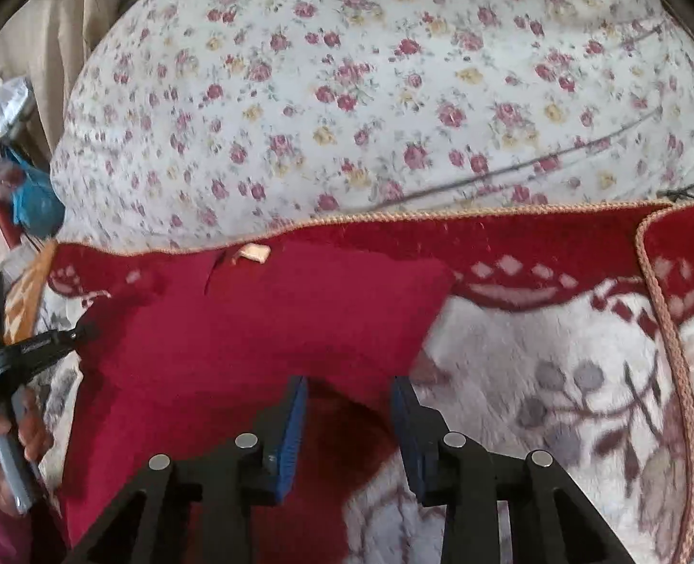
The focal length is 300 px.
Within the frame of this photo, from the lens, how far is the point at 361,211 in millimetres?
329

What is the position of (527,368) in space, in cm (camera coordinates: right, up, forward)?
(12.0, -5.4, 16.3)

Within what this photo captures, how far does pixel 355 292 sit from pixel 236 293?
0.13m

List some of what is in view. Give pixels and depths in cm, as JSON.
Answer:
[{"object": "garment", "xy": [269, 334], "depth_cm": 22.3}]

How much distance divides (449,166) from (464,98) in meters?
0.08

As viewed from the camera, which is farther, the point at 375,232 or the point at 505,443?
the point at 375,232

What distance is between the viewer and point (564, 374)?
5.95 inches

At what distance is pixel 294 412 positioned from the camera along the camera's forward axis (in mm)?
91

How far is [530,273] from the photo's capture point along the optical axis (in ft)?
0.73

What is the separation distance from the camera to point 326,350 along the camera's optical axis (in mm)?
197

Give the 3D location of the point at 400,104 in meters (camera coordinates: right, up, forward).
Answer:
(0.056, 0.190, 0.270)

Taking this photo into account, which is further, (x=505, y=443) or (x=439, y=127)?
(x=439, y=127)

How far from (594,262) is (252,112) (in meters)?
0.41

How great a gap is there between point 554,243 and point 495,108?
5.93 inches

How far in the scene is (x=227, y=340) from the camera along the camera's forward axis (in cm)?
23.0

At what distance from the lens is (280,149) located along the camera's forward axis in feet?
1.05

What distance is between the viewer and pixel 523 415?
0.14 meters

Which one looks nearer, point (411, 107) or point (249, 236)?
point (411, 107)
